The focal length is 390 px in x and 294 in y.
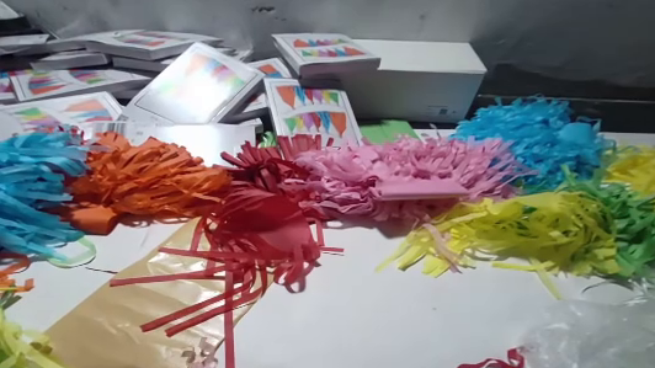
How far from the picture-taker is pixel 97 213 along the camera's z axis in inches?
19.75

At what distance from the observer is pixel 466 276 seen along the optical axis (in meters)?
0.47

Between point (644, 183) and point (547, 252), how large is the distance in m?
0.28

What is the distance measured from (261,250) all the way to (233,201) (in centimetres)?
9.4

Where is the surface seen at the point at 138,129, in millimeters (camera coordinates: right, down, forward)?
(-306, -111, 646)

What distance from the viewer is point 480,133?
2.424 ft

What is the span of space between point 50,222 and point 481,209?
0.55 meters

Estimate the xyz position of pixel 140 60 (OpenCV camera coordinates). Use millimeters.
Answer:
(-343, -286, 772)

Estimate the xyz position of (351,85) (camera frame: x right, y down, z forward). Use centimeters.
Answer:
(3.8, -23.9, 85.8)

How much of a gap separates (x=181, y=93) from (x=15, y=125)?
0.27m

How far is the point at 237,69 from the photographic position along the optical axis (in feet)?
2.55

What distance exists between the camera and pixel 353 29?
3.292 ft

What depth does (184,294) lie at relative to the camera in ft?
1.29

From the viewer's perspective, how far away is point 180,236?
485 millimetres

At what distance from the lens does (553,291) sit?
0.46 m

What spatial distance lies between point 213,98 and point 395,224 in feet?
1.47

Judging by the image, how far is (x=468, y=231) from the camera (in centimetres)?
52.4
